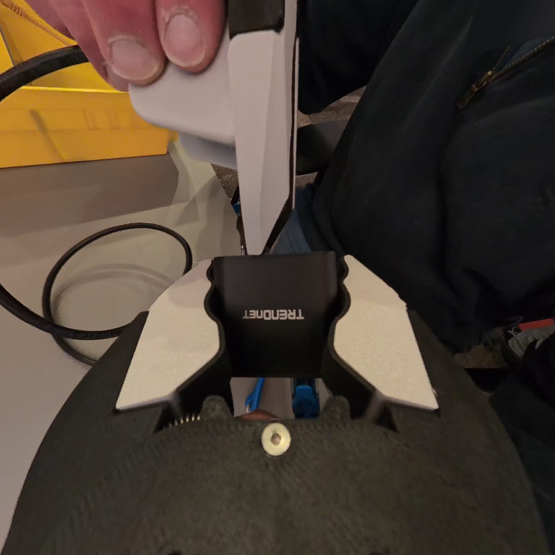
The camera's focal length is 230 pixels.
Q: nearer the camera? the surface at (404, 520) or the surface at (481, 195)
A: the surface at (404, 520)
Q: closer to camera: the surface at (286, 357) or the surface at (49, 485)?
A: the surface at (49, 485)
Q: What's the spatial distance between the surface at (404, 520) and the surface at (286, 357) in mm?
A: 59 mm
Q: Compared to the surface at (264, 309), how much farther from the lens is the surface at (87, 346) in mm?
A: 150 mm
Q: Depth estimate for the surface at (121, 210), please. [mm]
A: 310 mm
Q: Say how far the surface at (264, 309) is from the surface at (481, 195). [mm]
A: 263 mm
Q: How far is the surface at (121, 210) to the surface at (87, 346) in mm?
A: 174 mm
